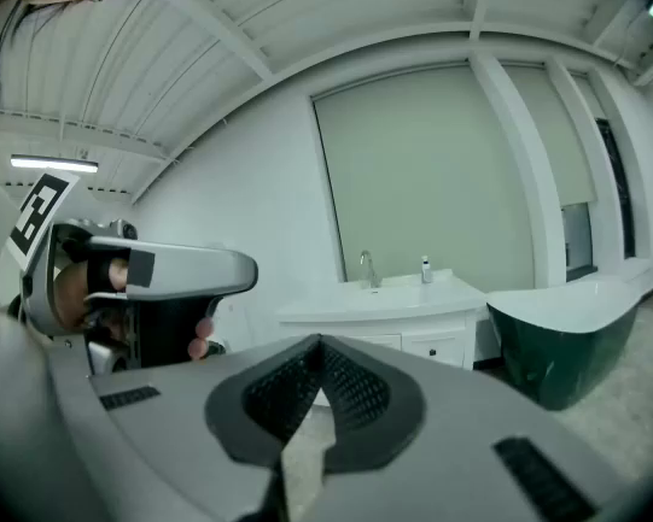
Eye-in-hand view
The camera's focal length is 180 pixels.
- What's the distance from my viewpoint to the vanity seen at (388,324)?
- approximately 734 millimetres
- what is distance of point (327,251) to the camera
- approximately 1264 millimetres
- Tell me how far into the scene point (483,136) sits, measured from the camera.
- approximately 887 millimetres
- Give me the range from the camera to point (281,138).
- approximately 1290 millimetres
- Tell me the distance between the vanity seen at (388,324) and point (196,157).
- approximately 2578 millimetres
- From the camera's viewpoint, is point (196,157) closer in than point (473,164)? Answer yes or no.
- no
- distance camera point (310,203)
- approximately 1267 millimetres
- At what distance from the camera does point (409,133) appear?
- approximately 1083 millimetres
